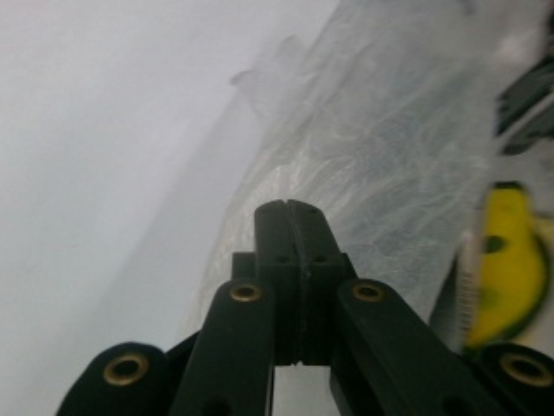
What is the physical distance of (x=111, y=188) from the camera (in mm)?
210

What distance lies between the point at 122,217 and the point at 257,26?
0.670 feet

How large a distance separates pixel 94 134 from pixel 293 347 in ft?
0.673

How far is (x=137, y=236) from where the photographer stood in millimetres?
197

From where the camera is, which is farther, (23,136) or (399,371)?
(23,136)

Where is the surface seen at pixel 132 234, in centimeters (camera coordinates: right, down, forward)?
(-7.8, 1.4, 19.7)

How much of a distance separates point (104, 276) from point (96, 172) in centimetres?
6.7

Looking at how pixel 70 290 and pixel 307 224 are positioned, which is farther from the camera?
pixel 70 290

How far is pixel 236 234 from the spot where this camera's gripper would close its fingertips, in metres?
0.095

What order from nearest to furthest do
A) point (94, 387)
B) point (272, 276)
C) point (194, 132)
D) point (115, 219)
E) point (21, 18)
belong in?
point (94, 387) < point (272, 276) < point (115, 219) < point (194, 132) < point (21, 18)

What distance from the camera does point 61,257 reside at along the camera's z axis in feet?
0.606

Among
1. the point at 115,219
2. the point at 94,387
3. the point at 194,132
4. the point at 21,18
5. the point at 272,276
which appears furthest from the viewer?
the point at 21,18

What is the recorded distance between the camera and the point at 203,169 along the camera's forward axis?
22.7cm

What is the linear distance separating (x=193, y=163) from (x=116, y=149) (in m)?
0.048

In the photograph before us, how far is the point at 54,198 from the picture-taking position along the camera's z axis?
0.660ft

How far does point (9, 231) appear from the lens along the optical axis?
0.614 ft

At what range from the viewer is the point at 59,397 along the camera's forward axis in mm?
154

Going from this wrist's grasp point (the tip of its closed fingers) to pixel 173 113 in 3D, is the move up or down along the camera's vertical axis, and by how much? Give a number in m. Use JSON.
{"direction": "up", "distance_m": 0.071}

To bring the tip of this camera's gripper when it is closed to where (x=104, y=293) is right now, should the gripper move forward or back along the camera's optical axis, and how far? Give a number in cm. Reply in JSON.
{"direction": "forward", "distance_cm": 6.5}

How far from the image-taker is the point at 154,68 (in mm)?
268

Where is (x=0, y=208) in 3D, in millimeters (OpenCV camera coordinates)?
(-150, 0, 193)

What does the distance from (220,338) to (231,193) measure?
16.5 centimetres

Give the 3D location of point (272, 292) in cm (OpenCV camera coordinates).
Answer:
(-0.1, 1.6, 7.2)

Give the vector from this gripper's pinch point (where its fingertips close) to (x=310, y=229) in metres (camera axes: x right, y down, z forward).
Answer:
(0.007, -0.002, -0.021)

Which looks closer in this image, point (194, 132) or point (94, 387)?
point (94, 387)

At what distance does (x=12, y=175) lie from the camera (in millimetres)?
204

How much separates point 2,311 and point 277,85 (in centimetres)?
21.9
